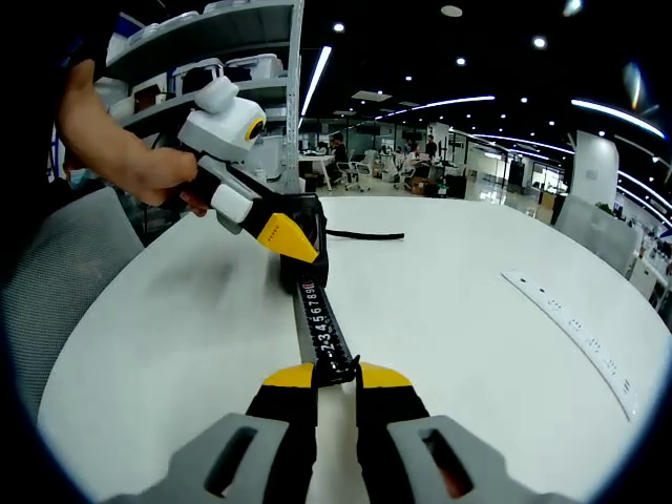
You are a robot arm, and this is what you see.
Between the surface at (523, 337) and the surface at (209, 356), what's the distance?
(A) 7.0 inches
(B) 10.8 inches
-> (B) 10.8 inches
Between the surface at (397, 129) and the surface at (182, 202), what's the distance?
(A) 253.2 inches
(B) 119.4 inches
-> (A) 253.2 inches
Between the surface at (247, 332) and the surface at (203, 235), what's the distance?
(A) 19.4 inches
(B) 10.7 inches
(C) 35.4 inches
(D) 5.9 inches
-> (B) 10.7 inches
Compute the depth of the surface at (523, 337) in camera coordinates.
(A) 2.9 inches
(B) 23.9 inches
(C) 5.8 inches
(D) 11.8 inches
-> (C) 5.8 inches
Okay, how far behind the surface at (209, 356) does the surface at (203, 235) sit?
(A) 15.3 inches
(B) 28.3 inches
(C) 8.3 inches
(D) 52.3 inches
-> (C) 8.3 inches
